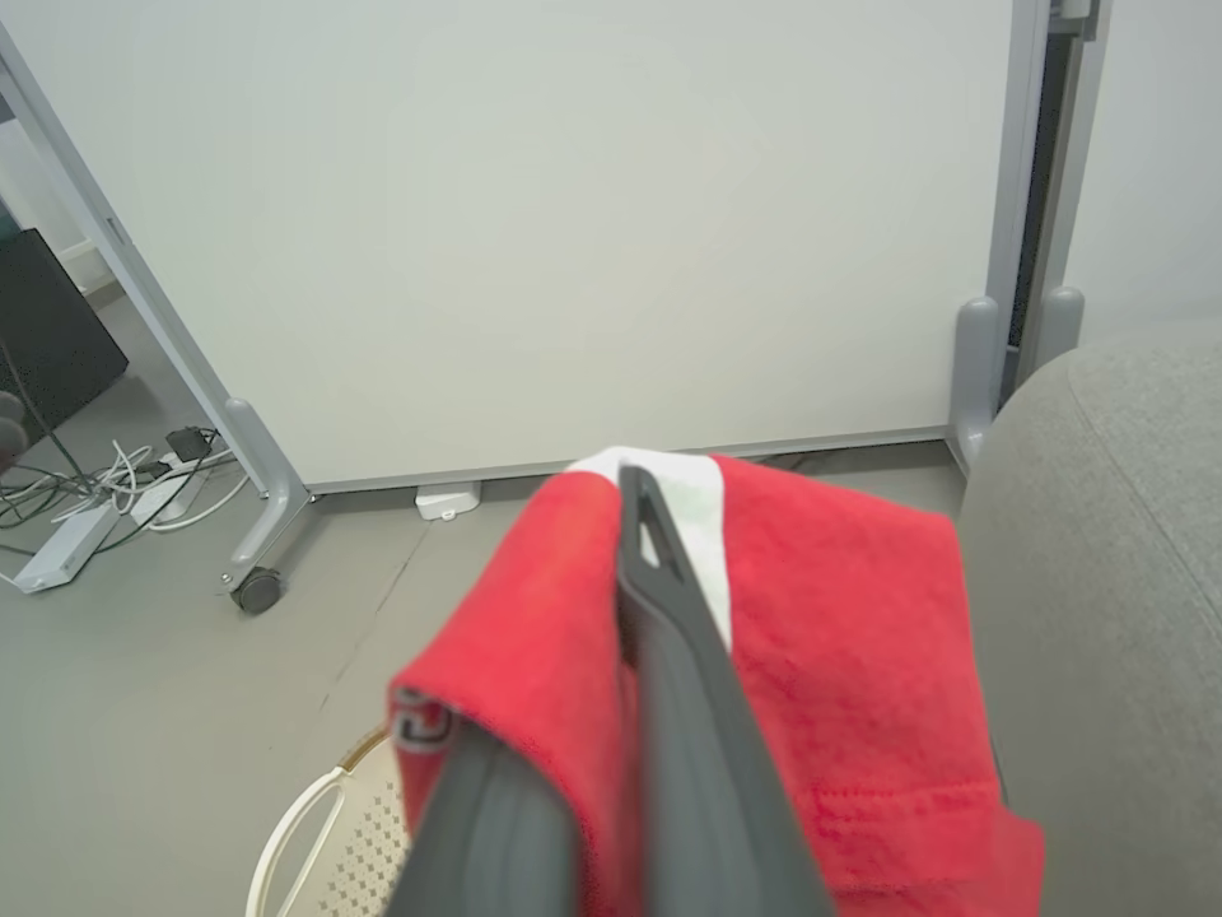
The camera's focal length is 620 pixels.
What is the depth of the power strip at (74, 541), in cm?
108.9
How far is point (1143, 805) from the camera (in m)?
0.233
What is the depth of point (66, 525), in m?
1.132
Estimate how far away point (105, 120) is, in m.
0.652
